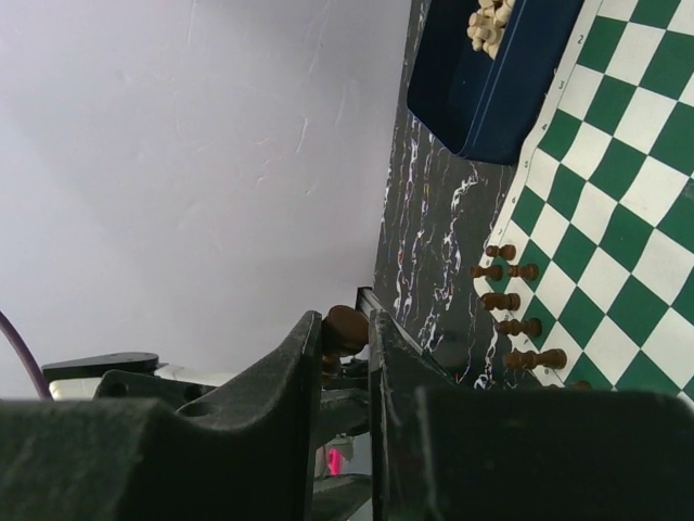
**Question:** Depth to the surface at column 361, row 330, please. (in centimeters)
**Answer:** I'd estimate 14.8 centimeters.

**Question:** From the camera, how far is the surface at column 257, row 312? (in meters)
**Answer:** The surface at column 257, row 312 sits about 0.851 meters away.

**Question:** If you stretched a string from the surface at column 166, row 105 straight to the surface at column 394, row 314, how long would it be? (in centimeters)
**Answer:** The distance is about 47.3 centimeters.

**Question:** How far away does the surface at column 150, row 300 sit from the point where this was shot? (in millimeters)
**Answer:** It's 799 millimeters away.

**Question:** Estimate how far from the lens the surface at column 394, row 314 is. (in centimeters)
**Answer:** I'd say 74.2 centimeters.

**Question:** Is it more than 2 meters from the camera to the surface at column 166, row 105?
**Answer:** no

